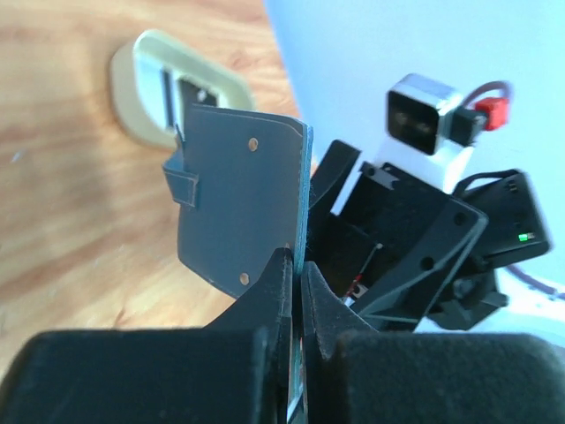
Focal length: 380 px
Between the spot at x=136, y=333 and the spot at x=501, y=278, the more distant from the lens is the spot at x=501, y=278.
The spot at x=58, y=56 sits 33 centimeters from the camera.
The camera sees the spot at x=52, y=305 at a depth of 29 centimeters.
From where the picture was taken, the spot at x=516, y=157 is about 67 centimeters away.
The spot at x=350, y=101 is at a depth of 76 centimeters.
